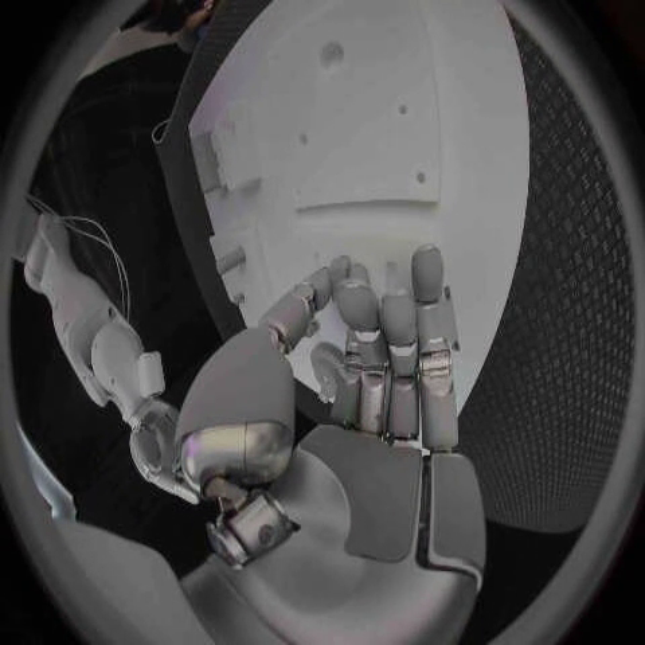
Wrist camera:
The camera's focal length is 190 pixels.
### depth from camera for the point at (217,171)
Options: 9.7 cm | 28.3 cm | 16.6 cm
16.6 cm

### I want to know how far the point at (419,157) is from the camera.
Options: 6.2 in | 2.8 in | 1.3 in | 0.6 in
2.8 in

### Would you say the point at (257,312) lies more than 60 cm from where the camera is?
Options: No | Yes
No

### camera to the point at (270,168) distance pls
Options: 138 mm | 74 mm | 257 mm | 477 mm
138 mm

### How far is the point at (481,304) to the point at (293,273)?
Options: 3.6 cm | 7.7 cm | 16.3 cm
16.3 cm

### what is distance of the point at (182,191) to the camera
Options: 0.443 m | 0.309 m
0.309 m

